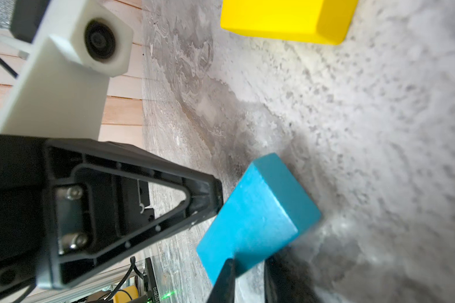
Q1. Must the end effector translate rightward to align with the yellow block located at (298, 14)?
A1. Yep

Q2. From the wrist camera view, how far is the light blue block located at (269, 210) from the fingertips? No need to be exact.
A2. Distance is 4cm.

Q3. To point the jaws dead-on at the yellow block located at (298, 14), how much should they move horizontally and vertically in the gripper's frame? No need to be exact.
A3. You'd move 1cm to the right and 10cm up.

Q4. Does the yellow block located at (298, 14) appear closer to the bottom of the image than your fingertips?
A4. Nope.

